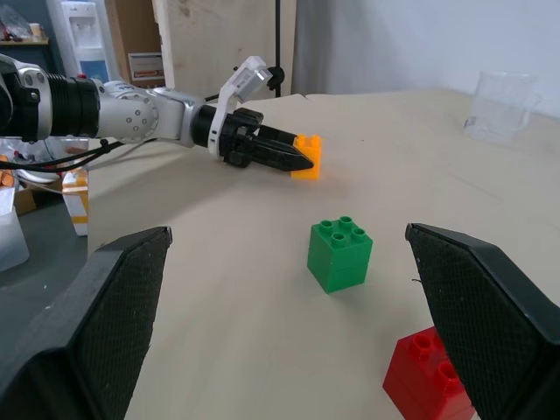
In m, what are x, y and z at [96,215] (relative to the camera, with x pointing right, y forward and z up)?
(-0.168, 0.323, -0.006)

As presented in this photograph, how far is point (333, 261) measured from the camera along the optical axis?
0.229m

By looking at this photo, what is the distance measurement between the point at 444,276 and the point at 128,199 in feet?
1.094

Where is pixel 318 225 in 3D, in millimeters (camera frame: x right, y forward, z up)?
(31, 246, -11)

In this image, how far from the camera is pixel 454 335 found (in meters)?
0.078

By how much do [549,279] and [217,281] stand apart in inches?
9.97

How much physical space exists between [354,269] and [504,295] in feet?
0.593

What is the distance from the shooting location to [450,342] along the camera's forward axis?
0.263ft

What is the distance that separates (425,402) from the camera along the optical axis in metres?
0.150

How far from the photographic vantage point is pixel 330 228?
0.779ft

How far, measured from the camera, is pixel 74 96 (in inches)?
12.64

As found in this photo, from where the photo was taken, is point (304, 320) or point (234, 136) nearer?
point (304, 320)

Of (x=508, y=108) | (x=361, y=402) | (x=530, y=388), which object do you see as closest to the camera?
(x=530, y=388)

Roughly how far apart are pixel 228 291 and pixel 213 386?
0.237 ft

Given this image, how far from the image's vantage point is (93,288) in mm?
63

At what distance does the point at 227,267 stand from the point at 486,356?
219mm

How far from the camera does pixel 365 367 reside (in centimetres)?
19.7

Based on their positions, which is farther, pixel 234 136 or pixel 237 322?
pixel 234 136

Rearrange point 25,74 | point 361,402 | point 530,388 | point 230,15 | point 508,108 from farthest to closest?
point 230,15 → point 508,108 → point 25,74 → point 361,402 → point 530,388

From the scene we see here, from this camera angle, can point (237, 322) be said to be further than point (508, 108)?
No

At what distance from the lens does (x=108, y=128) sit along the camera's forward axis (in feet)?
1.138

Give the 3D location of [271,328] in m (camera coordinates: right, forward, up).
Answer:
(-0.002, 0.221, -0.076)

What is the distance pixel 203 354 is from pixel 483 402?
0.165 meters
